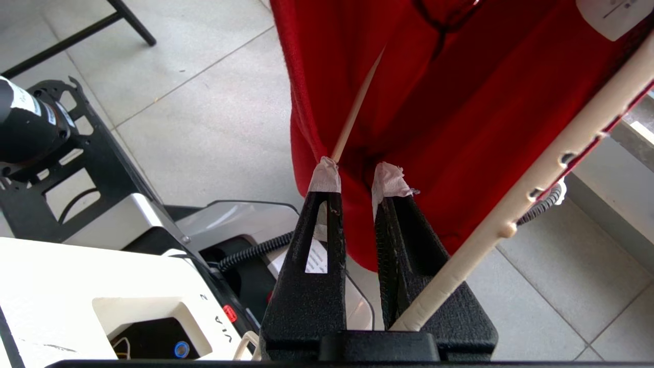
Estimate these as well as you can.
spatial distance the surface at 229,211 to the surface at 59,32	42.5 in
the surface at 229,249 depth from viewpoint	23.6 in
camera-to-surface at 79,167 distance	16.6 in
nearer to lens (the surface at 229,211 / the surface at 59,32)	The surface at 229,211
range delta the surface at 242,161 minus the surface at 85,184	20.3 in
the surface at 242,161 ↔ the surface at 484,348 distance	36.3 in
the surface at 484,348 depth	2.7 in
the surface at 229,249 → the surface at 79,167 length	10.5 in
